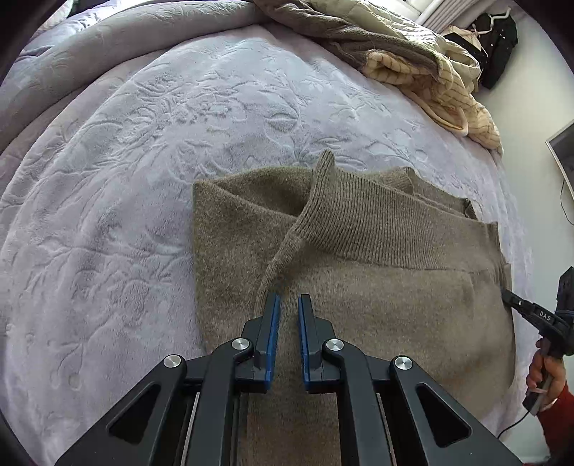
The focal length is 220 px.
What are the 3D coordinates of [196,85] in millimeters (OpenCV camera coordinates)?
(-90, -154, 161)

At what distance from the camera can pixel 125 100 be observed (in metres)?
0.132

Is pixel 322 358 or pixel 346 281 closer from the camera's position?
pixel 322 358

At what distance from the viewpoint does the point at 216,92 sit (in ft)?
0.535

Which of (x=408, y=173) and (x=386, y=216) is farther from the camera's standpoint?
(x=408, y=173)

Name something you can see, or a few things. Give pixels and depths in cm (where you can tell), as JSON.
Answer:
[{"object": "grey duvet", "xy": [107, 53]}, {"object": "small brown knit sweater", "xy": [376, 287], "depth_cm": 14.2}, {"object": "lilac bedspread", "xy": [142, 150], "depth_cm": 12.8}]

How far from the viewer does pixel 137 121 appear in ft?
0.435

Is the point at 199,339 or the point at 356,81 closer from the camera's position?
the point at 199,339

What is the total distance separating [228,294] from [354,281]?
8.0 cm

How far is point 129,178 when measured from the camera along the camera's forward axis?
120 millimetres

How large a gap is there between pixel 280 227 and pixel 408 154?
19.0 cm

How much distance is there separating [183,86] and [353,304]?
9.48 inches

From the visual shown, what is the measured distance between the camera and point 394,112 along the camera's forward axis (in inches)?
9.47

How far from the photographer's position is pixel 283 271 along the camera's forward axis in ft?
0.420

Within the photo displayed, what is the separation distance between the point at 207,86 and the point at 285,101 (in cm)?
7.9

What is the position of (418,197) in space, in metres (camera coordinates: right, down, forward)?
(0.134, -0.048, 0.197)

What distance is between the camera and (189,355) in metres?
0.105

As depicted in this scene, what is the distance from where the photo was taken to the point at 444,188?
22.6cm
